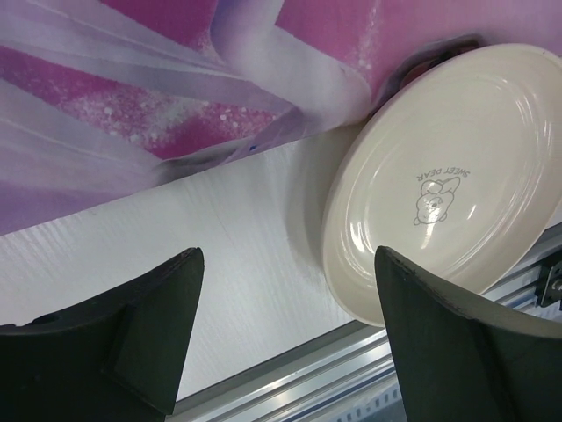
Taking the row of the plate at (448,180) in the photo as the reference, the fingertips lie below it.
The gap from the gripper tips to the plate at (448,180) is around 15 cm.
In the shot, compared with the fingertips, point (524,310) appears lower.
